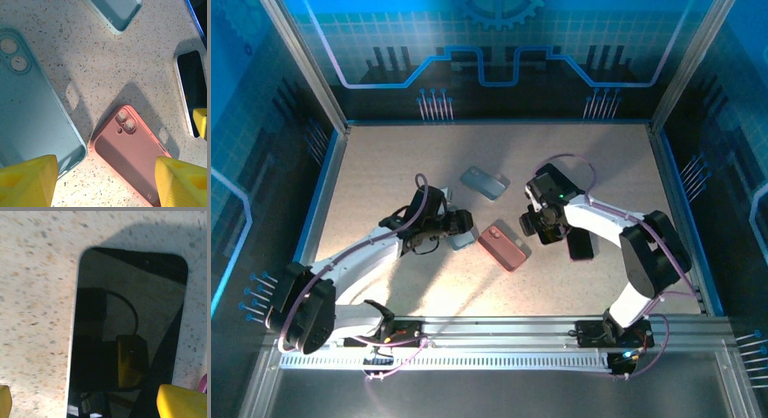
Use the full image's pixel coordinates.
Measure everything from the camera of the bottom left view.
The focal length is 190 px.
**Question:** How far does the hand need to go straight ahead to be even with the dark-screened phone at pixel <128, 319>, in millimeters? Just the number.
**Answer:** 49

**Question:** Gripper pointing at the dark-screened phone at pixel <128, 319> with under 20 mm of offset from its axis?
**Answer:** No.

